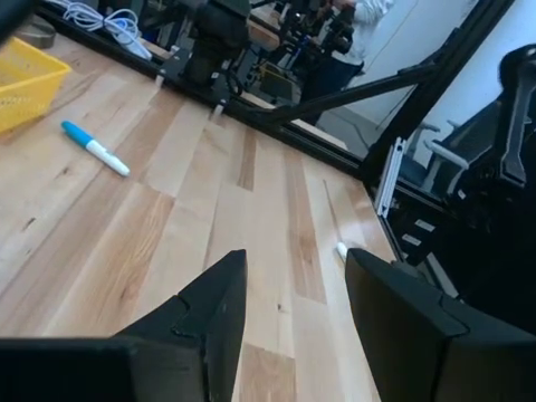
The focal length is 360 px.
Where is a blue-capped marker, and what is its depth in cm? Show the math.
Position in the image: (77, 134)
Opposite edges: (62, 124), (128, 172)
Size in pixels = sqrt((128 - 62)**2 + (172 - 124)**2) = 82 px
True size ~ 8.6 cm
Depth = focal length * true size / size in pixels = 360 * 8.6 / 82 = 37.8 cm
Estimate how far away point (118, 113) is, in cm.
46.3
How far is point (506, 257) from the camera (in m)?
2.13
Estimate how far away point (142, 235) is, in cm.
31.7
